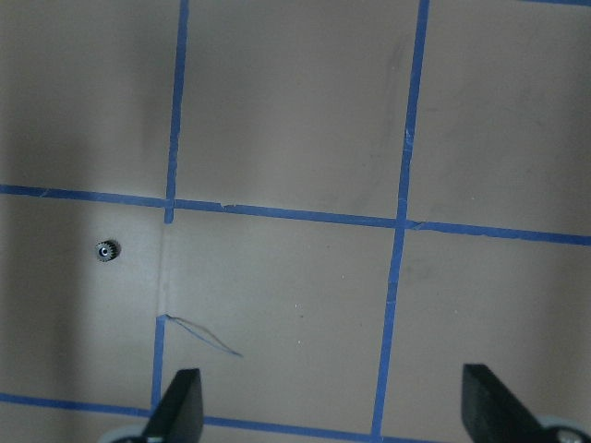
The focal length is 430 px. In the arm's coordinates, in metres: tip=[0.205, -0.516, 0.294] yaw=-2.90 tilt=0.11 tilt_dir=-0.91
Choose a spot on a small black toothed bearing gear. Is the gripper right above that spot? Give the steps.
Small black toothed bearing gear: pixel (107, 249)
Going straight down, the gripper lands at: (322, 271)
Error right in the picture ≈ -0.230 m
Error up in the picture ≈ 0.029 m
Picture right, in the arm's axes = (cos(yaw), sin(yaw)) = (cos(-2.90), sin(-2.90)) = (-0.971, -0.239)
Picture up, in the arm's axes = (-sin(yaw), cos(yaw)) = (0.239, -0.971)
Move = error right · picture right + error up · picture up = -0.230 · (-0.971, -0.239) + 0.029 · (0.239, -0.971) = (0.230, 0.027) m
Goal = tip + move = (0.205, -0.516) + (0.230, 0.027) = (0.435, -0.489) m
Distance to move = √(0.230² + 0.027²) = 0.232 m
Lined up (within 0.02 m)? 0.232 ≥ 0.02, so no
